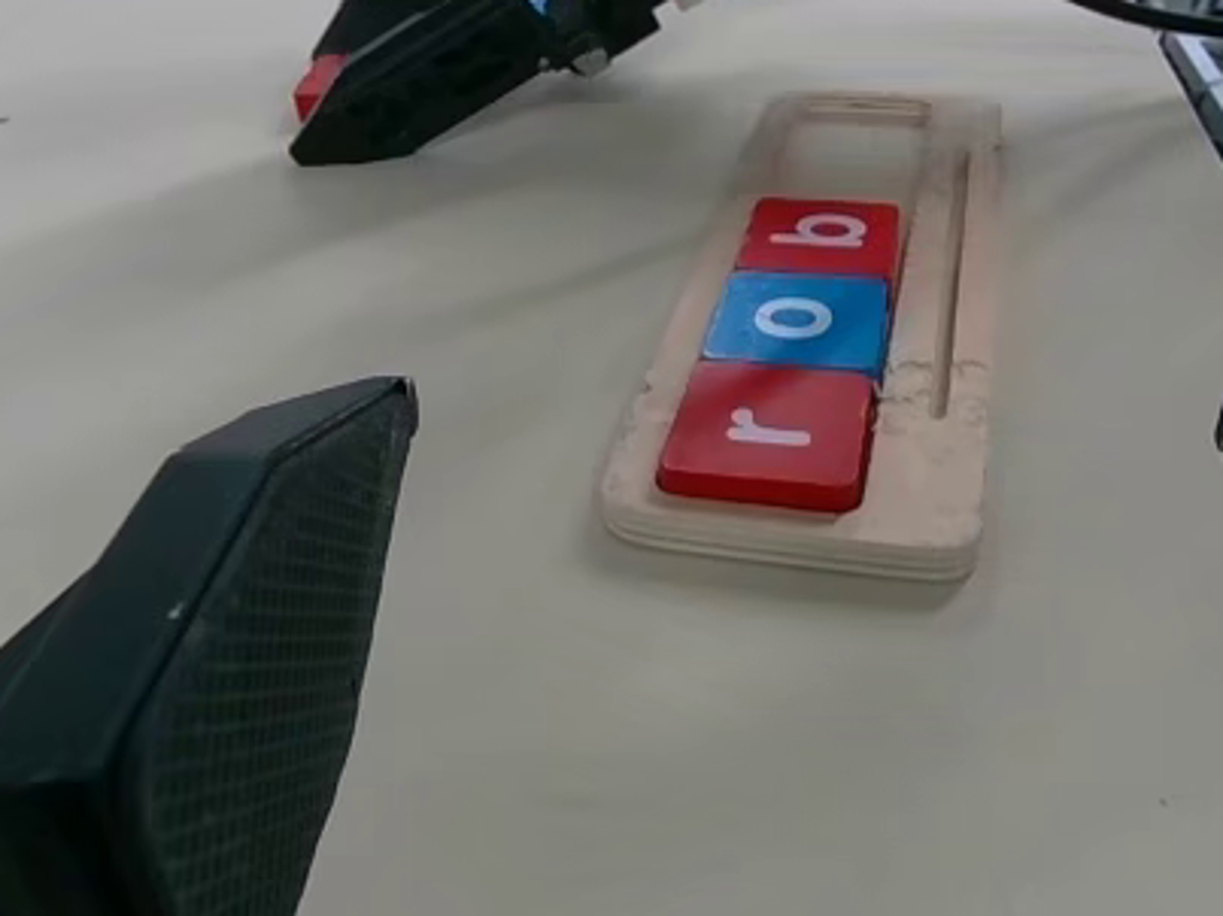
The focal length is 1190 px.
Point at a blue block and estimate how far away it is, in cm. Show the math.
Pixel: (826, 323)
Endpoints: (718, 310), (887, 329)
Apparent size = sqrt((887 - 718)^2 + (329 - 310)^2) = 170 px
True size ≈ 3.1 cm
Distance = focal length * true size / apparent size = 1190 * 3.1 / 170 = 21.7 cm
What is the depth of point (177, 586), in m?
0.065
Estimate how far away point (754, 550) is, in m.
0.178
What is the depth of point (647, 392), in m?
0.205
